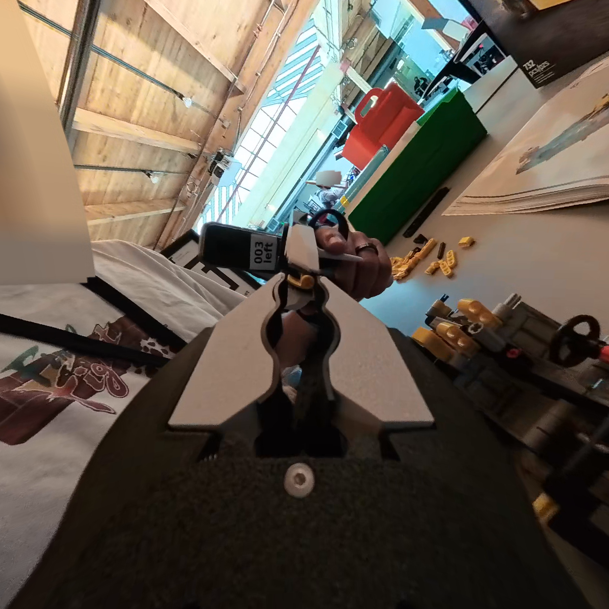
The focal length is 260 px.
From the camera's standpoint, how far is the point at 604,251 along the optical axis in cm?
15.7

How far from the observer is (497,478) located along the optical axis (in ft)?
0.175

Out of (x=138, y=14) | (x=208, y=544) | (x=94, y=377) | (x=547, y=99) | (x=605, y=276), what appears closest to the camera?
(x=208, y=544)

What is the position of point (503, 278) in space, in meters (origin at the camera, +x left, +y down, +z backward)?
(-0.164, -0.022, -0.211)

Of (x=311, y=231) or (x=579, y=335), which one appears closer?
(x=579, y=335)

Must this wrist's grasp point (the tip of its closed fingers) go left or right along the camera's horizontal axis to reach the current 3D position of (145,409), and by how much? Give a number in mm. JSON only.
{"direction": "left", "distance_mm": 41}

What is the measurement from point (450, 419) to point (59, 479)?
22.4 centimetres

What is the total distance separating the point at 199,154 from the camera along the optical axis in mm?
4451

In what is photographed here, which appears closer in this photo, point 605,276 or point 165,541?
point 165,541

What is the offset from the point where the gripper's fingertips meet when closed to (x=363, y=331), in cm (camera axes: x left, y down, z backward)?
(-2.2, 2.5, 5.9)

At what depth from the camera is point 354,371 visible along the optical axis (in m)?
0.078

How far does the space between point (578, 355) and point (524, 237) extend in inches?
6.46

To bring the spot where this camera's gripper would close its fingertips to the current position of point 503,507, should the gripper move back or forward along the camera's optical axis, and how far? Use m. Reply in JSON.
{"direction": "back", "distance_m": 0.103}

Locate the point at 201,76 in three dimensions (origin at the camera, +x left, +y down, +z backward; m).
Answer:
(1.467, -3.263, -3.653)

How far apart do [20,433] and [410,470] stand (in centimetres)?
23.6

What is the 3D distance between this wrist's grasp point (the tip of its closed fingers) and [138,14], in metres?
4.057

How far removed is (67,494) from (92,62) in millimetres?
3893

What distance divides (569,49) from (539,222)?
311mm

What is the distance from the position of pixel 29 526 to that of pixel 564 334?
11.08 inches

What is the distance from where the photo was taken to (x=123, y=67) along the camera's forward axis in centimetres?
274.7

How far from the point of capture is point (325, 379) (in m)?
0.075

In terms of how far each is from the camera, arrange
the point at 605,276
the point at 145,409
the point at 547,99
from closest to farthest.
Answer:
the point at 145,409, the point at 605,276, the point at 547,99

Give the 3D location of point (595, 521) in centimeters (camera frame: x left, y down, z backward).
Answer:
(-9.9, 7.4, -8.7)

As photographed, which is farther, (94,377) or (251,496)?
(94,377)

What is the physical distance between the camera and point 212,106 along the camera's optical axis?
420.9 centimetres

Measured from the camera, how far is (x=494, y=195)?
29.8 centimetres

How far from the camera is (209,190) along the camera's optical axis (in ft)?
15.580
